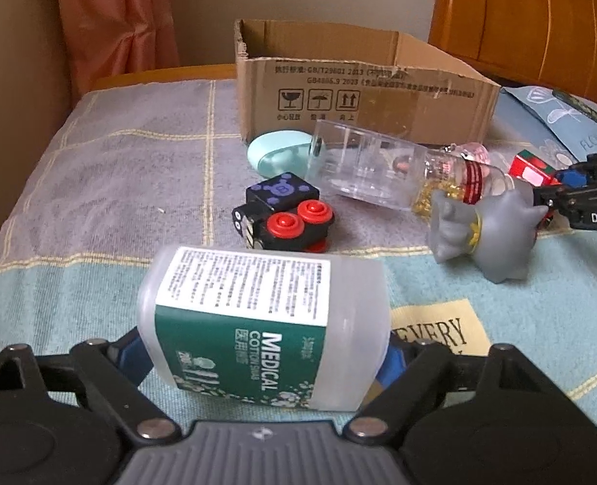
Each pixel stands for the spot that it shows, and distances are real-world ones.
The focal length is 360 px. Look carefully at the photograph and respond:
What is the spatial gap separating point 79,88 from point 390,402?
2.694ft

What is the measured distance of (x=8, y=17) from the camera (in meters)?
0.355

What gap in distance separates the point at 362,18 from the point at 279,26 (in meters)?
0.603

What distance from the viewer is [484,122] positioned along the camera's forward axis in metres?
0.320

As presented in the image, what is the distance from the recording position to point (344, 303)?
111 millimetres

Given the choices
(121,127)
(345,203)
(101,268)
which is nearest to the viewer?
(101,268)

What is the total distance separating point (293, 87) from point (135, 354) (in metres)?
0.231

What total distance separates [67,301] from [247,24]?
0.426m

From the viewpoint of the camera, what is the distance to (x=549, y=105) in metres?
0.703

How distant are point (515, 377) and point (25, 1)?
76.2 cm

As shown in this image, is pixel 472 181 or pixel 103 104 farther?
pixel 103 104

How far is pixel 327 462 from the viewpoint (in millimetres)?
52

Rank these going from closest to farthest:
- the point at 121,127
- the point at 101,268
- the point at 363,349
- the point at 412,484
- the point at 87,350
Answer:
1. the point at 412,484
2. the point at 87,350
3. the point at 363,349
4. the point at 101,268
5. the point at 121,127

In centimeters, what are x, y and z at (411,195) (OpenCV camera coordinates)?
(7.4, -3.0, 22.8)

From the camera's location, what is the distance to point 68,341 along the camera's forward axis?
0.150m

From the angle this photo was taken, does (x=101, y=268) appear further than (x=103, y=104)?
No

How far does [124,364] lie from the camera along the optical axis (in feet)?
0.328

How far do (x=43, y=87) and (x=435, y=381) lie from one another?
753 millimetres

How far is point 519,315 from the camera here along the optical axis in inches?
7.66

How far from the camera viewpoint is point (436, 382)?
8.1 cm

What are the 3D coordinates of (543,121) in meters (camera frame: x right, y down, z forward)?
(0.639, -0.301, 0.734)

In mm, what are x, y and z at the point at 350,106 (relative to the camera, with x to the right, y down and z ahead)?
(45, -114, 288)
